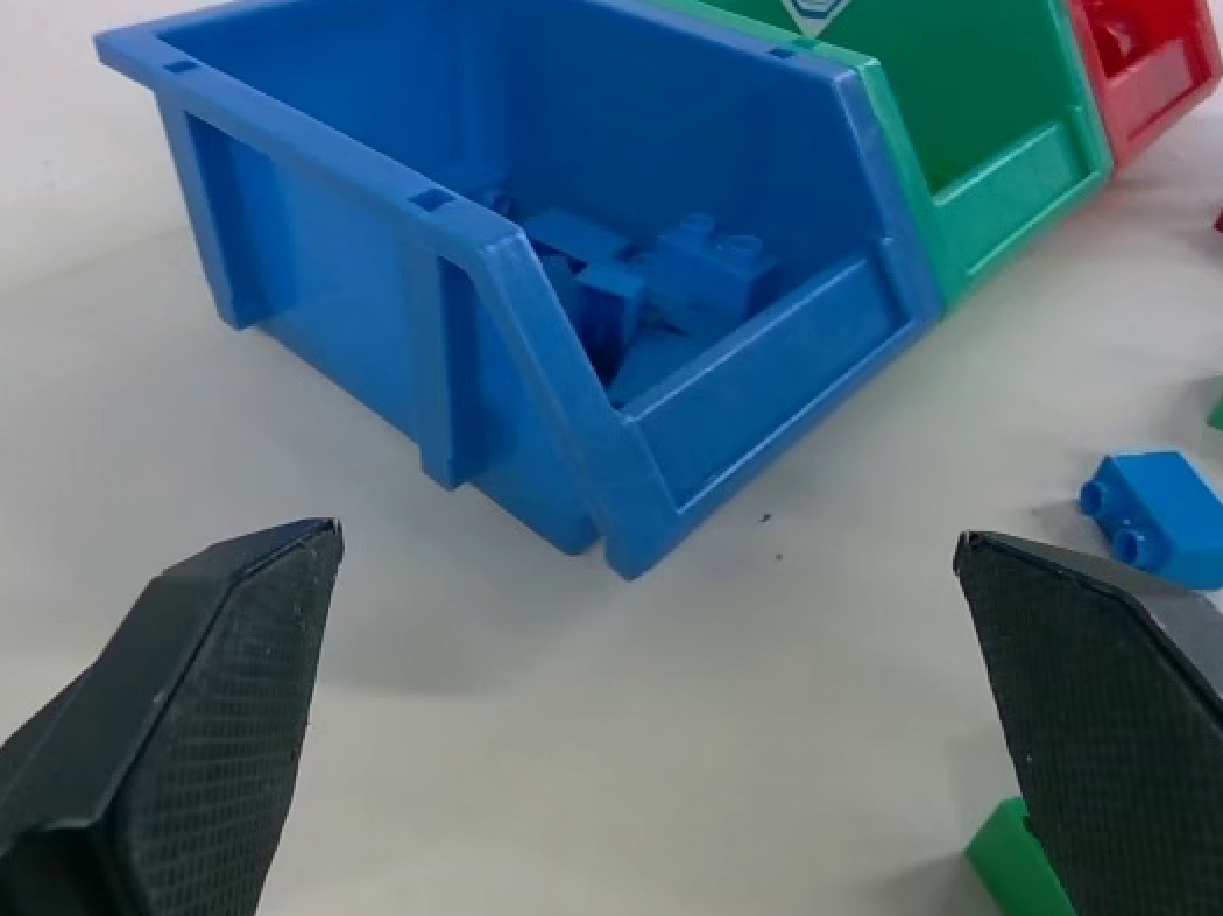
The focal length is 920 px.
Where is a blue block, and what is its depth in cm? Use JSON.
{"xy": [1158, 513], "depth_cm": 20.4}
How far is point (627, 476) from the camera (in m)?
0.18
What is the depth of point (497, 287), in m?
0.17
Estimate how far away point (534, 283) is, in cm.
16.7
